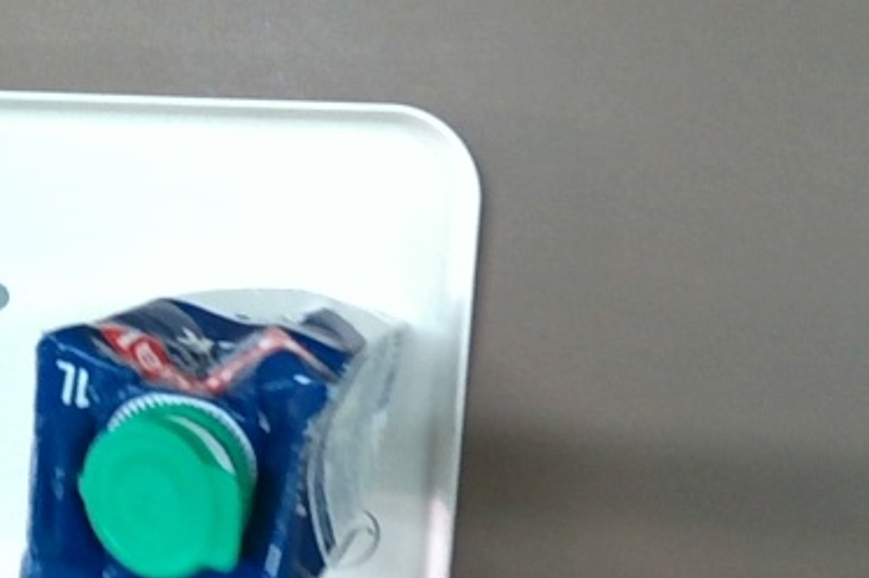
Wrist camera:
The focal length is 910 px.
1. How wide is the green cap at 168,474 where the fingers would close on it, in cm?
3.0 centimetres
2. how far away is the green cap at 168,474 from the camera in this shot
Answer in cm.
15.3 centimetres
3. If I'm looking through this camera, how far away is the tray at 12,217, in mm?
362 millimetres
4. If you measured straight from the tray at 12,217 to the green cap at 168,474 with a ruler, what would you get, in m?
0.249 metres
